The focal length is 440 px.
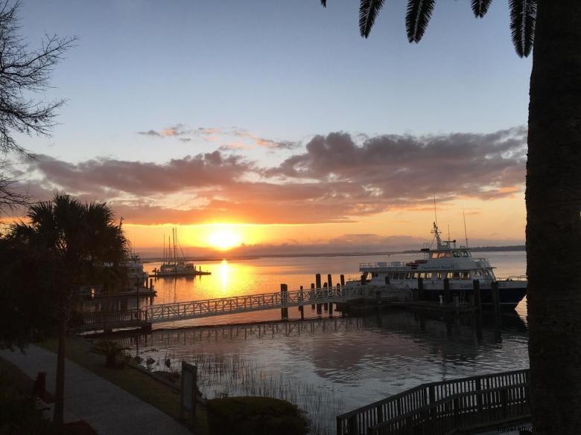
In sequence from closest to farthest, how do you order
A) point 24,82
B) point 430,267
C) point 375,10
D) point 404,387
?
1. point 24,82
2. point 375,10
3. point 404,387
4. point 430,267

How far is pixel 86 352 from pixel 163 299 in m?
56.2

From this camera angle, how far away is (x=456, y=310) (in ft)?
146

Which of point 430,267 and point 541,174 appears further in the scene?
point 430,267

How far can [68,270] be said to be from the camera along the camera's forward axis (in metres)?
12.4

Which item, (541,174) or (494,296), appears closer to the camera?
(541,174)

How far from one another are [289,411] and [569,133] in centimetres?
807

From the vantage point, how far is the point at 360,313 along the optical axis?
162ft

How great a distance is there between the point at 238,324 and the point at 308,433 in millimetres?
29531

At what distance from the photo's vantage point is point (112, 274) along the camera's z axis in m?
13.5

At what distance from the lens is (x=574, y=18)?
5.46 meters

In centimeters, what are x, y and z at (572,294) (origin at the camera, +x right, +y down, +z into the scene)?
(326, 89, 509)

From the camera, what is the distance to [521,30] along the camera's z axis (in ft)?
34.9

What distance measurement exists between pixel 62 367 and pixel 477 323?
126 feet

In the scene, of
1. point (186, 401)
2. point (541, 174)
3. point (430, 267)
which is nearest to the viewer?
point (541, 174)

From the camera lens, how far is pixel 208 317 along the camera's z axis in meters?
48.5

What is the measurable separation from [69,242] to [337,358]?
19.6 meters

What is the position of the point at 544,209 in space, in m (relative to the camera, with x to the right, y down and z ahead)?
(3.03, -0.10, 5.25)

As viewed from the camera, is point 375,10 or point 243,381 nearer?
point 375,10

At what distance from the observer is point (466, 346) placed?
31.4 meters

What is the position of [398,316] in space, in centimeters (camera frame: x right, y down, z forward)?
(1156, 1057, 4697)

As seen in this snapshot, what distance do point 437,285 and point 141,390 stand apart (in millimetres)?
43099

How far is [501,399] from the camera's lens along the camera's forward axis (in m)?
12.3
